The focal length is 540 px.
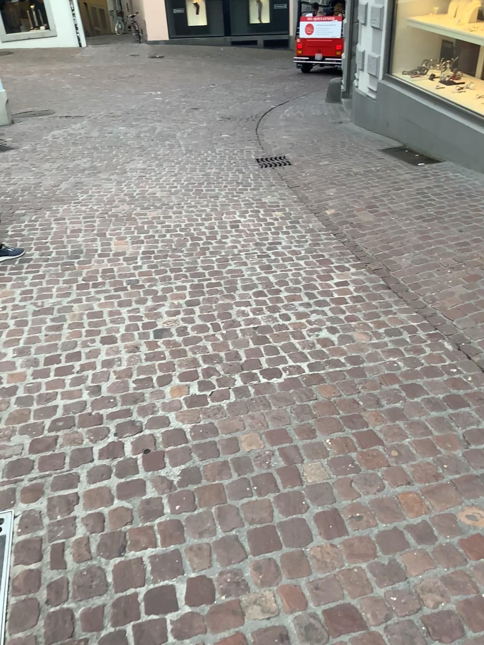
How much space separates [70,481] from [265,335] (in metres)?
1.27

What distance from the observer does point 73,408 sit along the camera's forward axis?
2.35 metres

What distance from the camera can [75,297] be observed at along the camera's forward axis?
10.9 feet

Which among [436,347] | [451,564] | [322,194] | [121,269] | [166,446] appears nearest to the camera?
[451,564]

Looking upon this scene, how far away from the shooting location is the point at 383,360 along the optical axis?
2.62 meters

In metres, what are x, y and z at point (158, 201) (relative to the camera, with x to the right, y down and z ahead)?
(-0.75, -1.05, 4.92)

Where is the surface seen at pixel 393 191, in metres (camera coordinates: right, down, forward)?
(1.40, -1.14, 4.93)

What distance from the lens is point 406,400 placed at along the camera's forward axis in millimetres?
2334

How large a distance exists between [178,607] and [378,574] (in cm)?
60

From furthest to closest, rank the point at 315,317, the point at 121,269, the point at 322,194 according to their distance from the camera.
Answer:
the point at 322,194 → the point at 121,269 → the point at 315,317

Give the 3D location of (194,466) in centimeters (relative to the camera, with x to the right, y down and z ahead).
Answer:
(-18, 57, 203)

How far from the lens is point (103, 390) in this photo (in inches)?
96.7

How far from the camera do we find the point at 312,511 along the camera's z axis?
1824 millimetres

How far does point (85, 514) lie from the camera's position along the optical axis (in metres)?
1.83

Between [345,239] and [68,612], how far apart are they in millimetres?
3160

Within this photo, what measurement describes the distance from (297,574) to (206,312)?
173cm

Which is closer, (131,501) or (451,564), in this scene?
(451,564)

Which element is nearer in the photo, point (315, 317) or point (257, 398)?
point (257, 398)

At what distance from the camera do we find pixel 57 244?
13.4 ft

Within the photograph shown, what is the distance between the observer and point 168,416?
2295 millimetres

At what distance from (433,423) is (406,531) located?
580 mm

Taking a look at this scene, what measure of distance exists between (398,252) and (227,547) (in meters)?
2.64

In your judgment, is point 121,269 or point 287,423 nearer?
point 287,423
